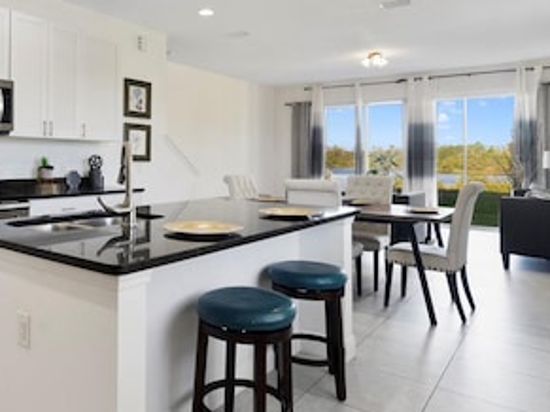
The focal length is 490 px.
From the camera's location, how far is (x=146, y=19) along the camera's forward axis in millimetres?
4793

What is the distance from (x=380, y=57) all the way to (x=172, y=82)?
2.89 meters

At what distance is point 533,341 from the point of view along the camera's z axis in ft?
11.9

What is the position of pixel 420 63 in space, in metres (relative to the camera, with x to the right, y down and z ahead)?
(1.98, -2.10, 7.55)

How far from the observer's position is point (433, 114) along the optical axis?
8447 mm

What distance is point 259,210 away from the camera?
2783 mm

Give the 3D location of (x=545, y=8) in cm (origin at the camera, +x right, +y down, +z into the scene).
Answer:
(245, -190, 516)

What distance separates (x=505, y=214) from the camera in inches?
232

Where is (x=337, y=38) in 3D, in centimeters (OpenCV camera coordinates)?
(67, -200, 594)

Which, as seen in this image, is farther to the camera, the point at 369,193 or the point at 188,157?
the point at 188,157

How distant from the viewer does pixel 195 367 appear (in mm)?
2048

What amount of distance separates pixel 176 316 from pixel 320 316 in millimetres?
1223

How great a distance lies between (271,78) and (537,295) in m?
5.34

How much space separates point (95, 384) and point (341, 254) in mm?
1792

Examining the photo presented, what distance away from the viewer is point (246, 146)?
906 centimetres

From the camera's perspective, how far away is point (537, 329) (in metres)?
3.87

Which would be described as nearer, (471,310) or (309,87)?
(471,310)

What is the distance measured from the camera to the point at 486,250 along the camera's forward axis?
23.5 feet

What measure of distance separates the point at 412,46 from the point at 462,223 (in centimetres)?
331

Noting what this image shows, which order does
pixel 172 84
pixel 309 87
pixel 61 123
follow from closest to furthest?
pixel 61 123 < pixel 172 84 < pixel 309 87

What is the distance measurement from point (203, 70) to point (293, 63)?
4.84ft

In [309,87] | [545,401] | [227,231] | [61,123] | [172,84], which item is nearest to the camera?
[227,231]

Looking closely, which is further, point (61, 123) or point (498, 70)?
point (498, 70)
